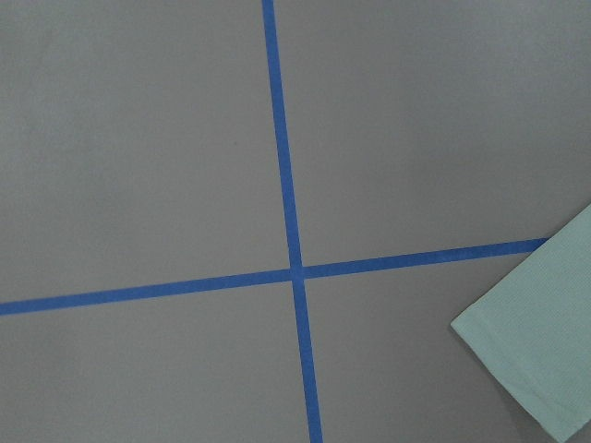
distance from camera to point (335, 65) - 363 mm
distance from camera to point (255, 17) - 367 mm
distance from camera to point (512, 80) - 359 mm
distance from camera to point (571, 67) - 359 mm
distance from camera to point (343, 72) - 362 mm
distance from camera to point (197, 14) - 368 mm
